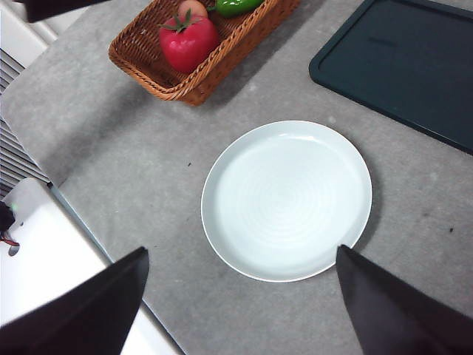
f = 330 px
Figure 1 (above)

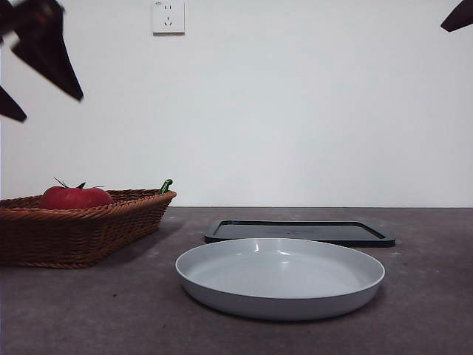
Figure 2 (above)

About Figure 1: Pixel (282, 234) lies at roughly 35.3 centimeters from the camera.
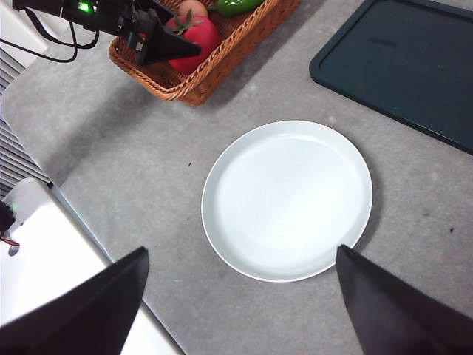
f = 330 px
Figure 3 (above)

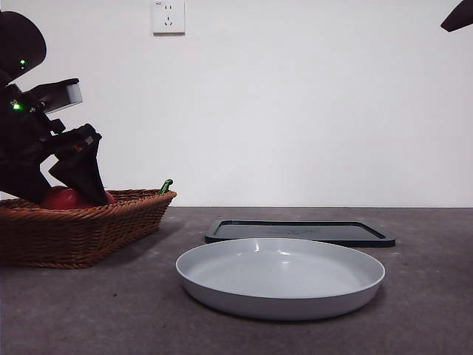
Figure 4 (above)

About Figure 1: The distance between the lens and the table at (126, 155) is 48.7 centimeters.
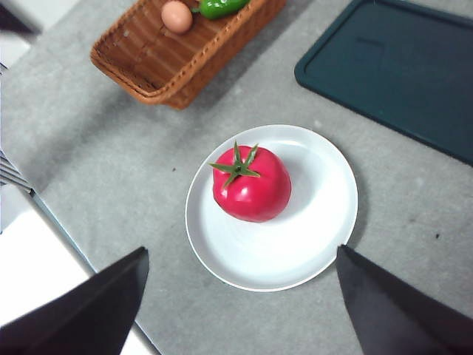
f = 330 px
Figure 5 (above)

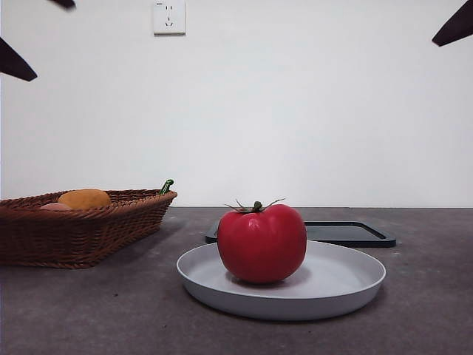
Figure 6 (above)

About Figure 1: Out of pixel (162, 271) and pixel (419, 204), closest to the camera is pixel (419, 204).
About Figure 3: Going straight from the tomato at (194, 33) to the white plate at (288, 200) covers 25.2 centimeters.
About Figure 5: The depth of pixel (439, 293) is 28.4 centimeters.
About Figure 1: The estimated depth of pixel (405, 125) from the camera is 36.3 centimeters.
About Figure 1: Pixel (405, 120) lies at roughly 35.7 centimeters from the camera.
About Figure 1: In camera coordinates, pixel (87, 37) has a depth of 66.4 centimeters.
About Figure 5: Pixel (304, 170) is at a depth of 36.8 centimeters.
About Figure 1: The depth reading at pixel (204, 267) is 37.1 centimeters.
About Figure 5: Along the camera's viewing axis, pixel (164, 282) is 37.0 centimeters out.
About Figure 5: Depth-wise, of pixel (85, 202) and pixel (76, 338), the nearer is pixel (76, 338).
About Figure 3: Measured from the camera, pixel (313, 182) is 36.6 centimeters away.
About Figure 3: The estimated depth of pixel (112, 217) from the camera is 44.5 centimeters.
